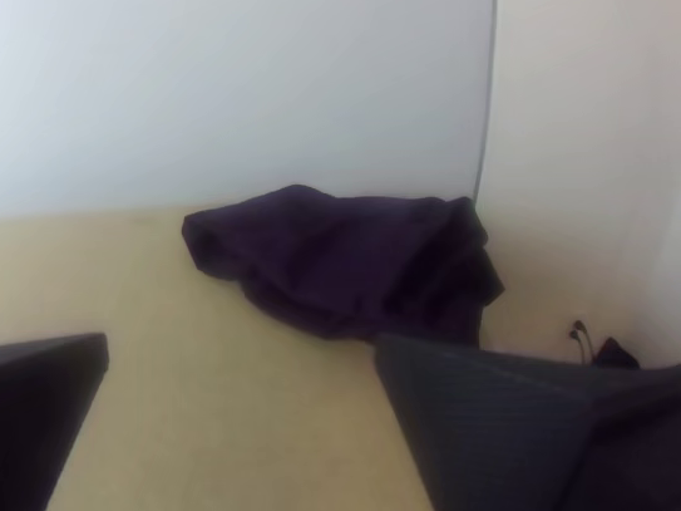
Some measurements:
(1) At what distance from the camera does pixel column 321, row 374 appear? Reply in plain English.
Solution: From the viewpoint of this photo, pixel column 321, row 374 is 0.308 m away.
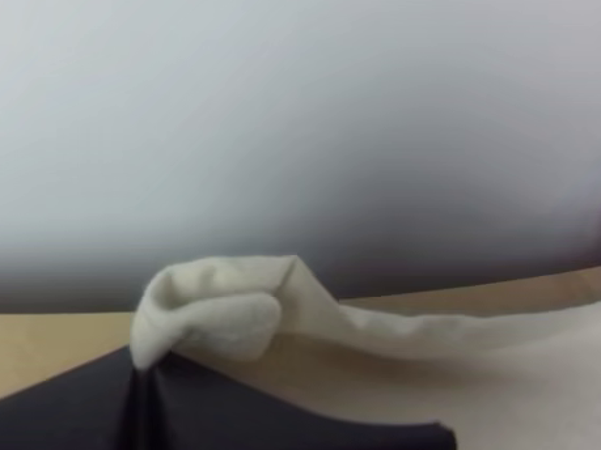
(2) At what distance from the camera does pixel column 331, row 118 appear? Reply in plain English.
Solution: From the viewpoint of this photo, pixel column 331, row 118 is 0.286 m away.
